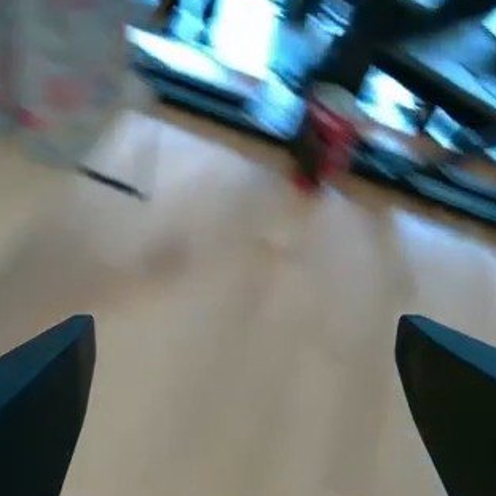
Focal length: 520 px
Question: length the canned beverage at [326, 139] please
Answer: 13.6 centimetres.

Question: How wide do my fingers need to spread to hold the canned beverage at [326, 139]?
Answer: 6.9 centimetres.

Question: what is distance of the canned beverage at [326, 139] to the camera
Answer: 62.2 centimetres.

